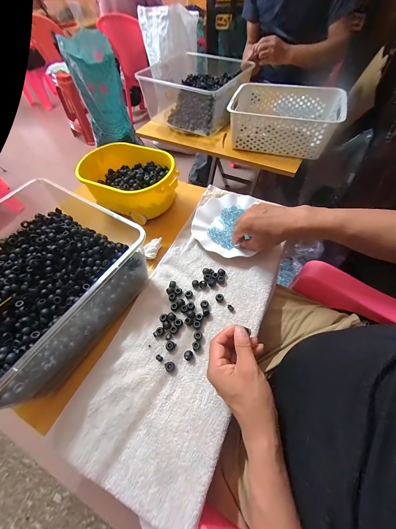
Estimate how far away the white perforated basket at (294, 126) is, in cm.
65.6
